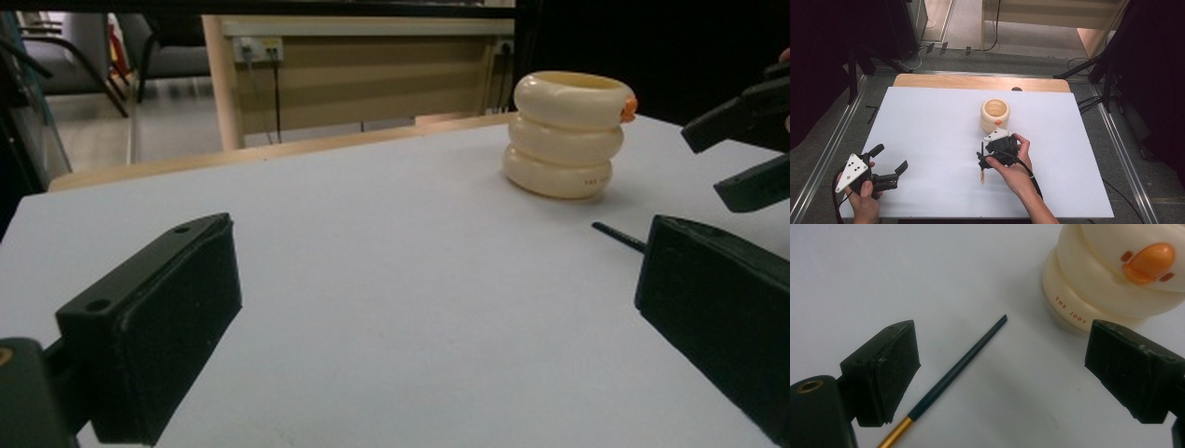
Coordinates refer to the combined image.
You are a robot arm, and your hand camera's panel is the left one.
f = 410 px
> Which one is more distant from the lens: point (478, 257) or the wooden desk @ (374, 72)? Reply in plain English.
That would be the wooden desk @ (374, 72).
> Looking at this photo, is point (125, 25) farther from the camera than point (540, 172)? Write 1 for yes and 0 for no.
1
> How far away from the viewer does point (198, 190) sit? Reply in plain English.
It's about 36.0 centimetres away.
> I need to know which is nearer the camera, point (742, 345) or point (13, 279). Reply in plain English.
Pretty sure it's point (742, 345).
